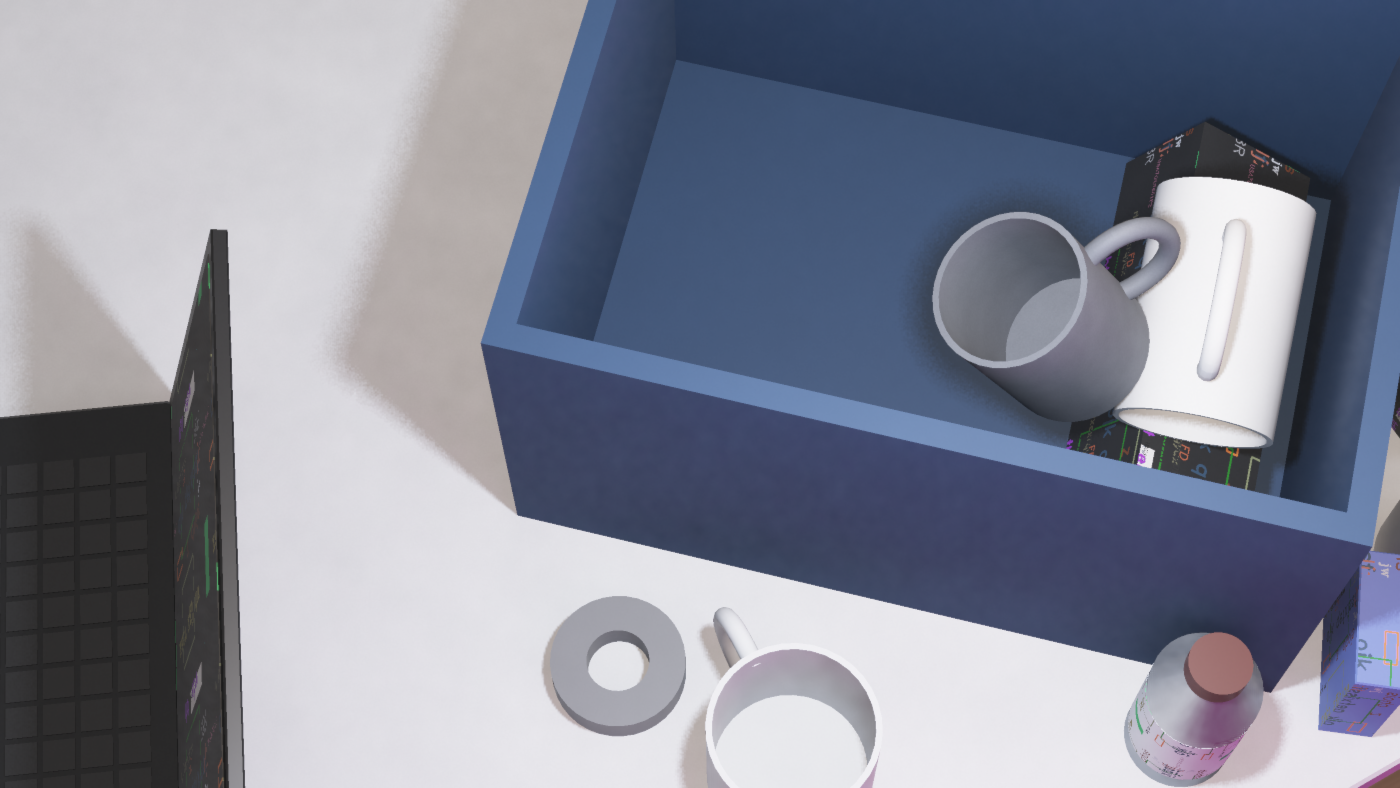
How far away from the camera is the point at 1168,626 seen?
124.0 centimetres

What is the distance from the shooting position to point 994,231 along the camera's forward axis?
1156 mm

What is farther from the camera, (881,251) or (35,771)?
(881,251)

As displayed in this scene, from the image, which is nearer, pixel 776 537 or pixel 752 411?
pixel 752 411

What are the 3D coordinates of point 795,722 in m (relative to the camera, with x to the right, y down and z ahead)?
(0.048, 0.167, 1.283)

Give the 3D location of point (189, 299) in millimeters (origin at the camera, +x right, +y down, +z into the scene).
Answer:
(-280, -52, 1384)

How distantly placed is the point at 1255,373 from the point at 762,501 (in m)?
0.241

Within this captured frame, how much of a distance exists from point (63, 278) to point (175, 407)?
5.14 inches

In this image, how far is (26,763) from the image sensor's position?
126.8cm

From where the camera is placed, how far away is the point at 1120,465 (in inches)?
43.49

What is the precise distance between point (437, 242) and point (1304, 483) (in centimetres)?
48.5

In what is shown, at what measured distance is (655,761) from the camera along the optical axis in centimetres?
127.9

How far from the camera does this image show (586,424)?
1.188 metres

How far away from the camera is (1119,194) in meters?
1.401

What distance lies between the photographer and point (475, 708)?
1291mm

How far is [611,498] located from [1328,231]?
1.397ft
